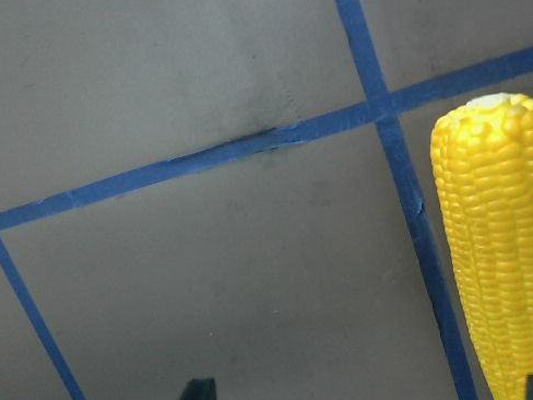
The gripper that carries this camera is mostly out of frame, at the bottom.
### In the wrist-mounted camera's picture, how far above or below the tool's aim does the corn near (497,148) appear (centimetres)?
up: 7.6 cm

### Sideways distance, fingertips to the corn (centimetres)?
right: 4.8 cm

### Estimate how far from the lens the corn is. Use centimetres.
18.0 cm

